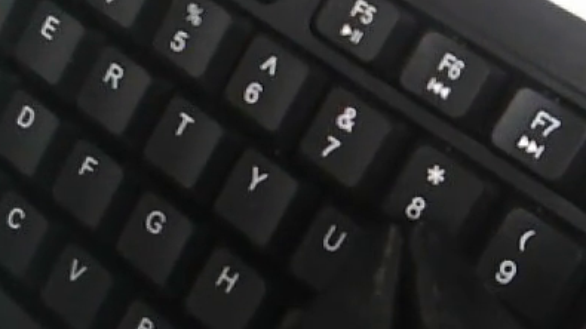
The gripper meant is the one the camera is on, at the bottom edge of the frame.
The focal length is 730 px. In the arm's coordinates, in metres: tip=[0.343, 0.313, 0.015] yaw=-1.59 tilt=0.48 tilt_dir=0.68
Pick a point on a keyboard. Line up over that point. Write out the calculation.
Keyboard: at (203, 65)
Where the gripper would land: (416, 304)
Gap right in the image ~ -0.044 m
Gap up in the image ~ 0.041 m
Image right, in the arm's axes = (cos(yaw), sin(yaw)) = (cos(-1.59), sin(-1.59)) = (-0.019, -1.000)
Image up, in the arm's axes = (-sin(yaw), cos(yaw)) = (1.000, -0.019)
Move = gap right * image right + gap up * image up = -0.044 * (-0.019, -1.000) + 0.041 * (1.000, -0.019) = (0.042, 0.043) m
New position = tip + move = (0.343, 0.313) + (0.042, 0.043) = (0.385, 0.356) m
Length of the move = sqrt(0.042**2 + 0.043**2) = 0.060 m
Lined up already (within 0.02 m)? 0.060 >= 0.02, so no
